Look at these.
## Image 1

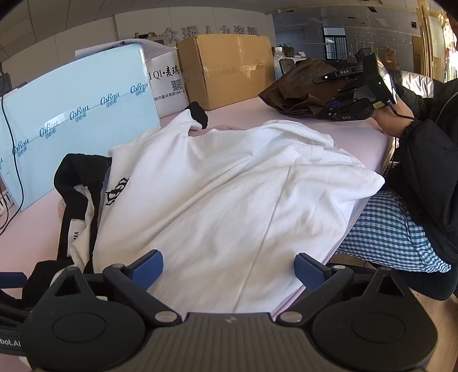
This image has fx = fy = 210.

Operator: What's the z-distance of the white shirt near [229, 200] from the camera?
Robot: 18.3 cm
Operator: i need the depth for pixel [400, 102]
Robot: 28.4 cm
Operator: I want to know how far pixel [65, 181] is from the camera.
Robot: 23.0 cm
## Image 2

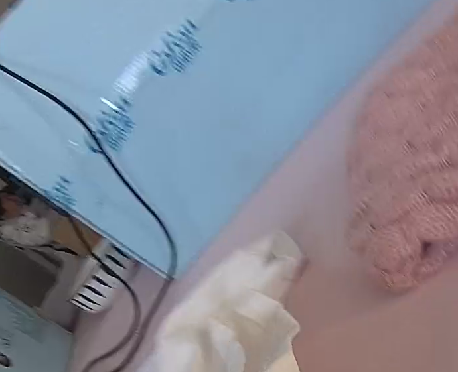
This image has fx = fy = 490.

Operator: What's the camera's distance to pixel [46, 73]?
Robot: 39.9 cm
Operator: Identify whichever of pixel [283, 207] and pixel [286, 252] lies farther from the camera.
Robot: pixel [283, 207]
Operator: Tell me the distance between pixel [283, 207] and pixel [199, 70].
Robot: 13.8 cm
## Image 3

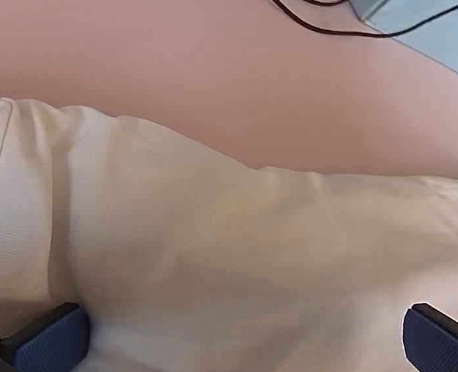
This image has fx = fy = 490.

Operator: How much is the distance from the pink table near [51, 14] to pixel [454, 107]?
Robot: 38.8 cm
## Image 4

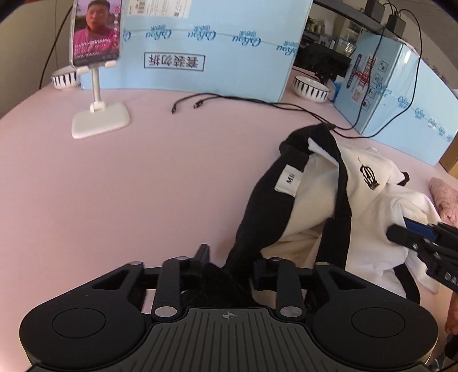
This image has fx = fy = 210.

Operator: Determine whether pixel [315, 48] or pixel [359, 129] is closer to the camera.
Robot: pixel [359, 129]
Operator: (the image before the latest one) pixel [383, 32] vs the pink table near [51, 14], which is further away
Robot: pixel [383, 32]
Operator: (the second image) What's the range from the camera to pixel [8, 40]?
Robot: 38.7 cm
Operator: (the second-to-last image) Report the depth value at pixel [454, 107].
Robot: 44.9 cm
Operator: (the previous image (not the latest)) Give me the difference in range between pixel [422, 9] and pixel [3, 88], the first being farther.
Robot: 21.9 cm
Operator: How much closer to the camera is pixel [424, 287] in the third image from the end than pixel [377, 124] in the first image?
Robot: 21.8 cm
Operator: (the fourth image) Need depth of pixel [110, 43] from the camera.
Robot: 20.9 cm
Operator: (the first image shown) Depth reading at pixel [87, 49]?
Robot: 32.2 cm
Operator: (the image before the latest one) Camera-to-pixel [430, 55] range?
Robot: 47.4 cm
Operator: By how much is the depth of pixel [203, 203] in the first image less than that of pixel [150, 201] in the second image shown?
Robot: 25.4 cm
